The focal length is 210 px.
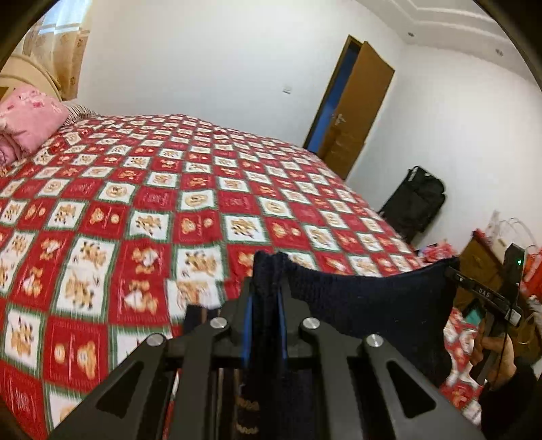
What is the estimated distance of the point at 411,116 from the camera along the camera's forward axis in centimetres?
177.4

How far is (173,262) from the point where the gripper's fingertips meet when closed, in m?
0.221

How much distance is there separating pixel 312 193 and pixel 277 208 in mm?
245

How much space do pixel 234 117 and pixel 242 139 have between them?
1.082 m

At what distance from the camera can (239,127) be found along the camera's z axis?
6.441 feet

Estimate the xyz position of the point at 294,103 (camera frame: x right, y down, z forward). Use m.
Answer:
(0.324, -1.412, 1.961)

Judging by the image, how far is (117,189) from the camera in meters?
0.373

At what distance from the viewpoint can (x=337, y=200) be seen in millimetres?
728

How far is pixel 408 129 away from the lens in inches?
72.32

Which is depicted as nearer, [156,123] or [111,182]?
[111,182]

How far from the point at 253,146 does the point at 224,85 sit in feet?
3.894

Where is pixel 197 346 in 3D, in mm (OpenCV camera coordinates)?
(-23, 40, 61)

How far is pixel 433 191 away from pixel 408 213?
14.53 inches

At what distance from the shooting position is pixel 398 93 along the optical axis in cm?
189.1

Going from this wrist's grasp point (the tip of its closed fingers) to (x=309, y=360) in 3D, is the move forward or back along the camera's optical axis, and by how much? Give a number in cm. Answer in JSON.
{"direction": "back", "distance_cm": 6.8}

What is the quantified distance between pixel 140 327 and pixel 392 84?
11.019 ft

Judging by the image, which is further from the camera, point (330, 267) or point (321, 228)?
point (321, 228)

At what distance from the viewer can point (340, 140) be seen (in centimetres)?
211.2

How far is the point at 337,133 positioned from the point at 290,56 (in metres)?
1.037

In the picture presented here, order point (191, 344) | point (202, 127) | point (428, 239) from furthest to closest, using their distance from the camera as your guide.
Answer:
1. point (428, 239)
2. point (202, 127)
3. point (191, 344)

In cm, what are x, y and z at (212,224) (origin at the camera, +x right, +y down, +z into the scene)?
(-10.0, -1.2, 38.7)

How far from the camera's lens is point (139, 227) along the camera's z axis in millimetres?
324

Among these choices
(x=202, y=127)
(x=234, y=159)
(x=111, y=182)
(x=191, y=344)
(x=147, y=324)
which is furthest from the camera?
(x=202, y=127)

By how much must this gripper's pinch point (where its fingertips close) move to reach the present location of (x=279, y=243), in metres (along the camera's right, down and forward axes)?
(0.030, -0.010, 0.280)

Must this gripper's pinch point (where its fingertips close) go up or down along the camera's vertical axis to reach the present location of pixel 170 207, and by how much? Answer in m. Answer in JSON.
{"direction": "up", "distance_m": 0.083}

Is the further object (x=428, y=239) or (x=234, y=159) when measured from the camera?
(x=428, y=239)

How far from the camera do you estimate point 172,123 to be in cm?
95.9
